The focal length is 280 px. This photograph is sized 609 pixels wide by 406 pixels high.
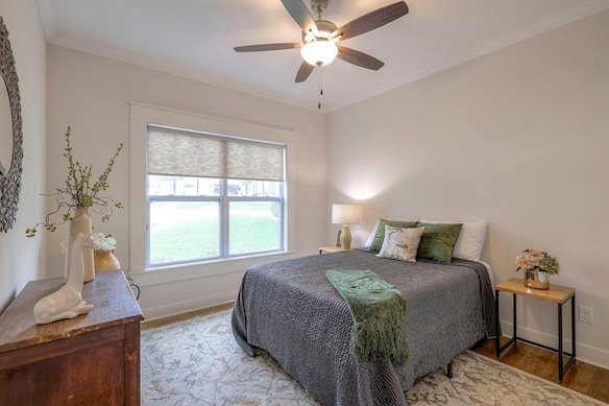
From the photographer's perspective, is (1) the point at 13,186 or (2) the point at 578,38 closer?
(1) the point at 13,186

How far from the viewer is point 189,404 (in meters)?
1.73

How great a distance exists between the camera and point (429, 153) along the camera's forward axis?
3.19 meters

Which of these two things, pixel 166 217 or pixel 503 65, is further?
pixel 166 217

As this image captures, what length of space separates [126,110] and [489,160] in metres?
3.57

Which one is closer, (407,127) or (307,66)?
(307,66)

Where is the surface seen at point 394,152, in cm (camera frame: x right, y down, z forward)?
(112, -62, 355)

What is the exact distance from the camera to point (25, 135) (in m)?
1.61

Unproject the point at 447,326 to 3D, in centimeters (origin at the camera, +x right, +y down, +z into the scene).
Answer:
(98, 84, 196)

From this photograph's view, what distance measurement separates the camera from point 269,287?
210 cm

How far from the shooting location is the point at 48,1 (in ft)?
6.67

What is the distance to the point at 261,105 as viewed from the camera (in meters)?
3.74

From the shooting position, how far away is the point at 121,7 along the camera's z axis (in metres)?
2.13

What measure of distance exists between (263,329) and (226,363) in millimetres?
401

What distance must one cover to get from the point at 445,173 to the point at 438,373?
1.91 m

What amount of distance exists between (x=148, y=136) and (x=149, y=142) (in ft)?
0.21

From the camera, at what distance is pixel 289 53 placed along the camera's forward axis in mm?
2800

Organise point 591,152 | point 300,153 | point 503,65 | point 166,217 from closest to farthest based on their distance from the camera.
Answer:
point 591,152 → point 503,65 → point 166,217 → point 300,153

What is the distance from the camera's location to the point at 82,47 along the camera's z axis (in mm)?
2566

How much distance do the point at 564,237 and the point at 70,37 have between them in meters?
4.49

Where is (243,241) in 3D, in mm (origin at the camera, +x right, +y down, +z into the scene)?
(-801, 506, 3712)

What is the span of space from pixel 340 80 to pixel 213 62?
1477mm

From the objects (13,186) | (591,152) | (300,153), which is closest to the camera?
(13,186)
